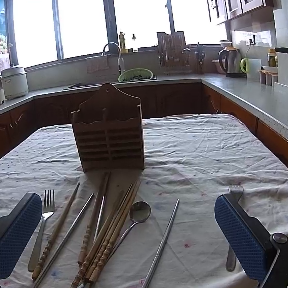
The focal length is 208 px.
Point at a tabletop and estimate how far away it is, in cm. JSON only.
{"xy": [207, 145], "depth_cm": 50.1}
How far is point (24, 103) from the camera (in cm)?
152.7
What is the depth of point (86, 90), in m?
1.575
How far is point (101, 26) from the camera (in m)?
2.071
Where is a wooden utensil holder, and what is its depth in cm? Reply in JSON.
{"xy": [108, 136], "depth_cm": 42.2}
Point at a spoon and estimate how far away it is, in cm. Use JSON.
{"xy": [134, 221], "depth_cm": 29.2}
